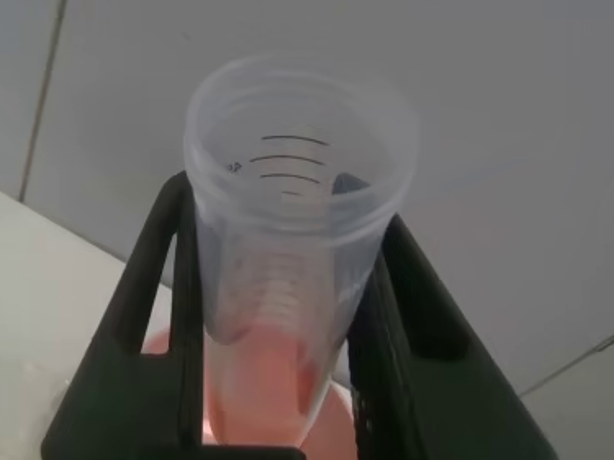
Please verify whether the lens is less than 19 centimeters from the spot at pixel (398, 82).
nope
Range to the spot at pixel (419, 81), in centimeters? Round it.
~29 centimeters
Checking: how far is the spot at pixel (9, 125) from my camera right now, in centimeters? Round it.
~35 centimeters
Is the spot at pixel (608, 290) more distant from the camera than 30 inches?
nope
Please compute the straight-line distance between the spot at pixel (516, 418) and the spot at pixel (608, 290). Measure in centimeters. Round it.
~31 centimeters
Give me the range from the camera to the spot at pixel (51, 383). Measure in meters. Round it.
~0.32 meters
